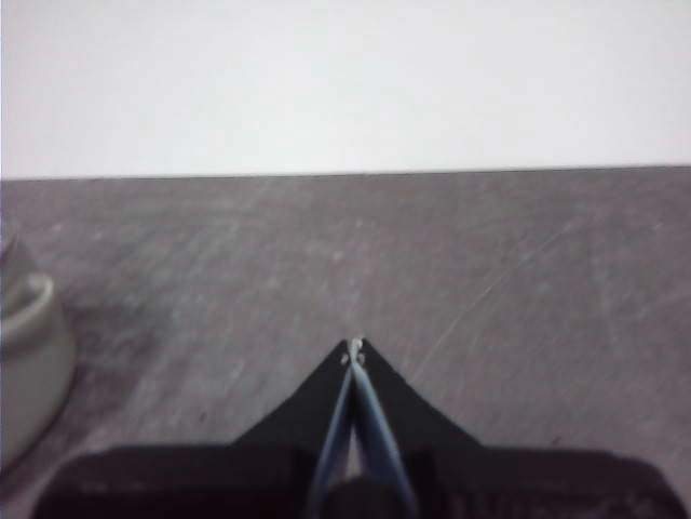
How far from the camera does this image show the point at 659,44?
65.9 cm

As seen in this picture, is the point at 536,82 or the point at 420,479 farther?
the point at 536,82

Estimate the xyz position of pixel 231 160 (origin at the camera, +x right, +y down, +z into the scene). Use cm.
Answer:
(-20.5, -16.3, 81.5)

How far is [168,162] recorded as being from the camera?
32.69 inches

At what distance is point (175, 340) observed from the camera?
0.445m

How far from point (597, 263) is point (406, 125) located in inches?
14.38

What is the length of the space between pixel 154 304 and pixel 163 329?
1.90 inches

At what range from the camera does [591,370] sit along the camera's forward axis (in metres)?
0.380

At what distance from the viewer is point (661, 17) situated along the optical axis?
2.107 feet

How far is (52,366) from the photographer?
0.337 m

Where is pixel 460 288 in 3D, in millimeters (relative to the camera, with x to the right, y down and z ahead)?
(107, 30, 487)

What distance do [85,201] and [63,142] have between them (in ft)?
0.528

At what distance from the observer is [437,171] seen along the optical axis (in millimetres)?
777

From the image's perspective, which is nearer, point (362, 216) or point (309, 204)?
point (362, 216)

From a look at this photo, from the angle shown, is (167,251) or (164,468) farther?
(167,251)

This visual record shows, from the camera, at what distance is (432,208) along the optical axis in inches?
25.78

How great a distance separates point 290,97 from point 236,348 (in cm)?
46.0

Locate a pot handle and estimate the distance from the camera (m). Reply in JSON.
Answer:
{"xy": [31, 308], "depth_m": 0.283}
